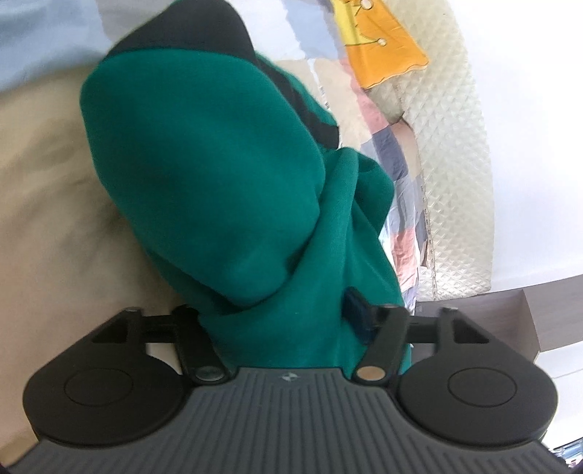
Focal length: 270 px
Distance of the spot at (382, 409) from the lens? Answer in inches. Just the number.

1.9

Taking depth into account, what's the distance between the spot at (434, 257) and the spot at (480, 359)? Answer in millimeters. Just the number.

1328

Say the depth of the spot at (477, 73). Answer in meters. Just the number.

0.812

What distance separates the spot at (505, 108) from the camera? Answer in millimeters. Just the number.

836

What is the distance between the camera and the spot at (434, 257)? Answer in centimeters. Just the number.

121.2

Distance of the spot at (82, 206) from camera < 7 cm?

no

